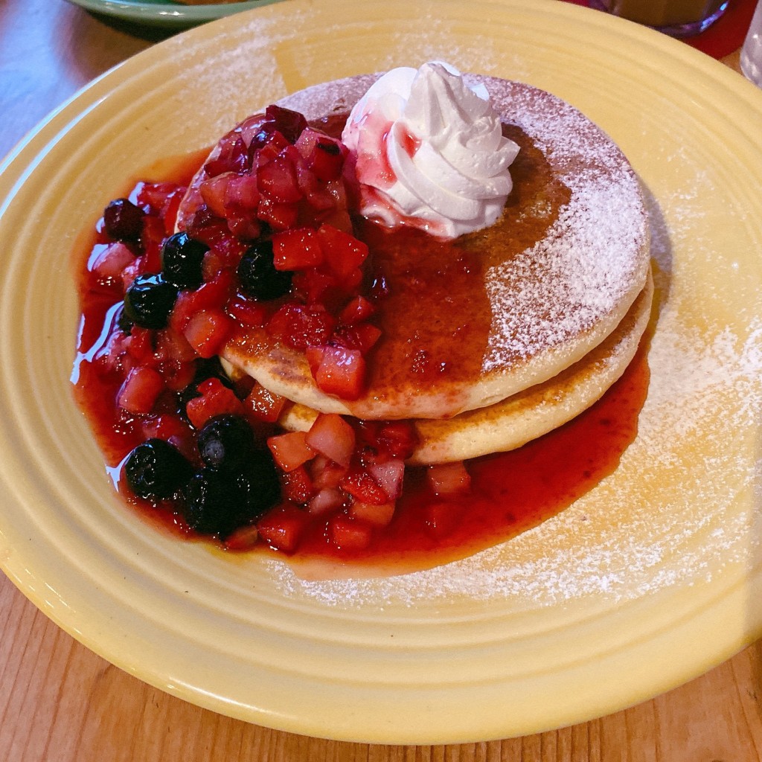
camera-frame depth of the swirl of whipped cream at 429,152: 11.4 inches.
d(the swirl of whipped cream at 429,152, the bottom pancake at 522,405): 3.0 inches.
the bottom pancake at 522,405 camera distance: 11.4 inches.
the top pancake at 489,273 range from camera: 11.4 inches.
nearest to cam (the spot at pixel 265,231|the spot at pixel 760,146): The spot at pixel 265,231.
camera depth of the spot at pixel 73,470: 11.0 inches.
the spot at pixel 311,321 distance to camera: 10.9 inches.
